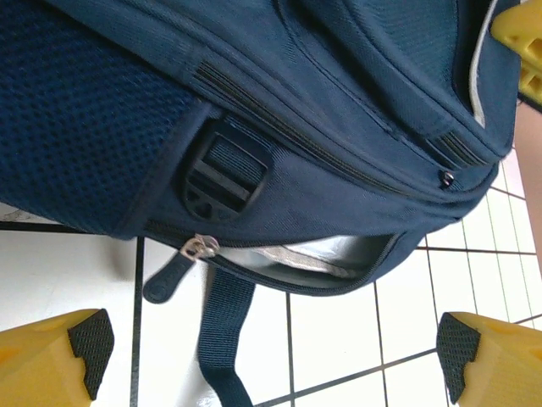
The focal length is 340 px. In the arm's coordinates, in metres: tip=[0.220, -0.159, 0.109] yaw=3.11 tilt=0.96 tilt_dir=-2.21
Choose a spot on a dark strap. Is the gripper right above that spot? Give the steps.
Dark strap: at (224, 331)
Going straight down, the gripper lands at: (146, 315)
Offset right in the picture ≈ 0.044 m
Offset up in the picture ≈ -0.010 m
Picture right, in the arm's axes = (cos(yaw), sin(yaw)) = (cos(3.11), sin(3.11)) = (-1.000, 0.032)
Picture up, in the arm's axes = (-sin(yaw), cos(yaw)) = (-0.032, -1.000)
Move = offset right * picture right + offset up * picture up = 0.044 * (-1.000, 0.032) + (-0.010) * (-0.032, -1.000) = (-0.044, 0.011) m
Target = tip + move = (0.220, -0.159) + (-0.044, 0.011) = (0.176, -0.148) m
Length of the move = sqrt((-0.044)^2 + 0.011^2) = 0.045 m
Lined up (within 0.02 m)? 0.045 >= 0.02, so no
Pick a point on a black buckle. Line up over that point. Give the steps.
Black buckle: at (224, 174)
Going straight down, the gripper lands at: (146, 315)
Offset right in the picture ≈ -0.016 m, after correcting for the viewing angle (in raw pixels, the point is right of the landing spot)
Offset up in the picture ≈ 0.044 m
Picture right, in the arm's axes = (cos(yaw), sin(yaw)) = (cos(3.11), sin(3.11)) = (-1.000, 0.032)
Picture up, in the arm's axes = (-sin(yaw), cos(yaw)) = (-0.032, -1.000)
Move = offset right * picture right + offset up * picture up = -0.016 * (-1.000, 0.032) + 0.044 * (-0.032, -1.000) = (0.015, -0.045) m
Target = tip + move = (0.220, -0.159) + (0.015, -0.045) = (0.235, -0.204) m
Length of the move = sqrt(0.015^2 + (-0.045)^2) = 0.047 m
Lined up to begin with (within 0.02 m)? 0.047 >= 0.02, so no
